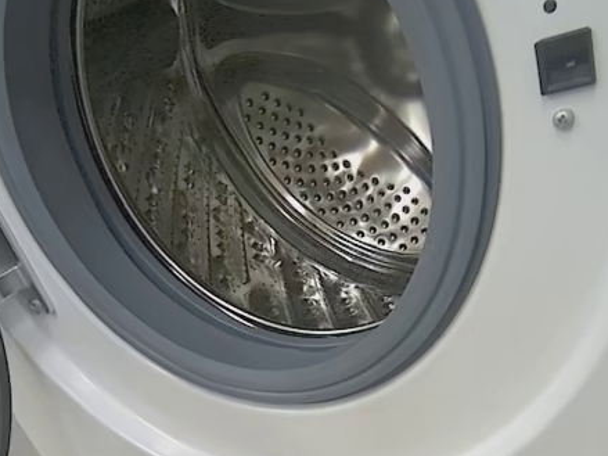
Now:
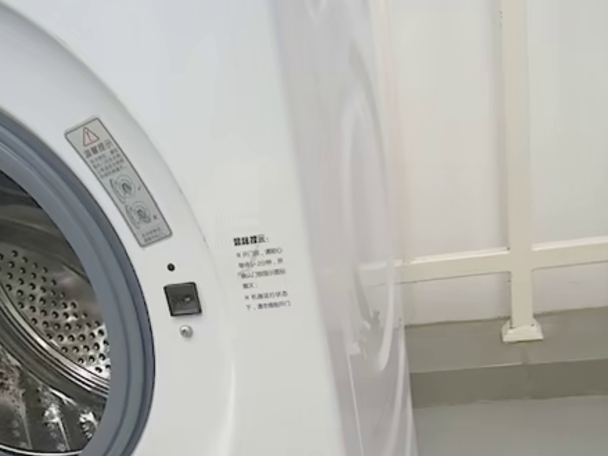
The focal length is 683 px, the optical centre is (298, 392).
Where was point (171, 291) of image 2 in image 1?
[546, 51]
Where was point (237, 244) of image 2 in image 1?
out of view
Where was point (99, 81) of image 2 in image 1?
out of view
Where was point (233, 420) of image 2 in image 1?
out of view
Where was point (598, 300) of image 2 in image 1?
out of view
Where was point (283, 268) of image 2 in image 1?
out of view
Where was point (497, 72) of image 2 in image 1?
out of view
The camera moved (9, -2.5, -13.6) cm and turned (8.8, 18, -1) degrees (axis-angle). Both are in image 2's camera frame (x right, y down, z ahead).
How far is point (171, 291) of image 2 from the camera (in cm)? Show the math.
Same point in image 1: (546, 51)
Lens distortion: small
With the camera's turn undone = (546, 51) rotated by (-8.8, -18, 1) degrees = (318, 192)
Disparity in x = 318 - 171 = 147 px
Pixels from centre = 318 - 298 = 20 px
Depth = (focal length * move right - pixels from centre * move ahead) / disparity = (683 * 9 - 20 * (-13.6)) / 147 = (6147 - (-272)) / 147 = 6419 / 147 = 43.7 cm
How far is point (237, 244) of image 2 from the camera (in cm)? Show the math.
Same point in image 1: out of view, so can't triangulate
Depth by eye ~ 39.4 cm
